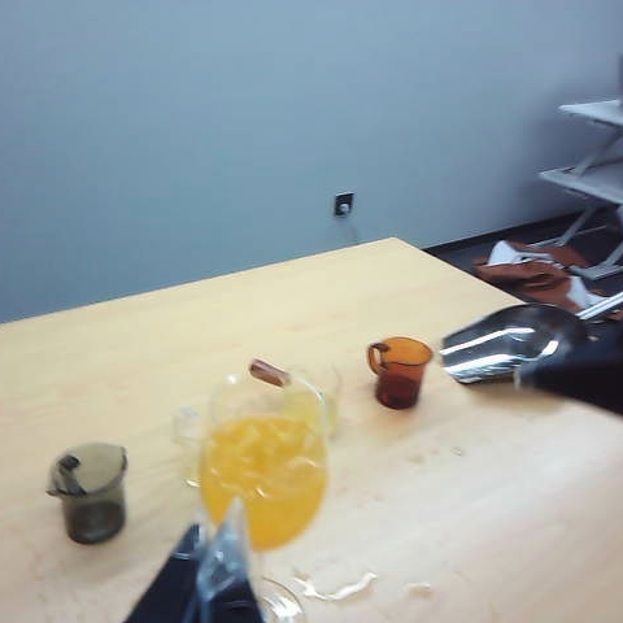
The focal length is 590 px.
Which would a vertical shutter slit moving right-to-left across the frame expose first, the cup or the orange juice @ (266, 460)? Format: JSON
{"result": "the cup"}
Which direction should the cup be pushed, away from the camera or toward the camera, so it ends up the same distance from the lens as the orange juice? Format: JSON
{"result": "toward the camera"}
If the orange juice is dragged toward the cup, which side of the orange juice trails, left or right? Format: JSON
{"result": "left"}
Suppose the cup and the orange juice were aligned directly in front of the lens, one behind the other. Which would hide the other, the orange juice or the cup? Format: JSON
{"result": "the orange juice"}
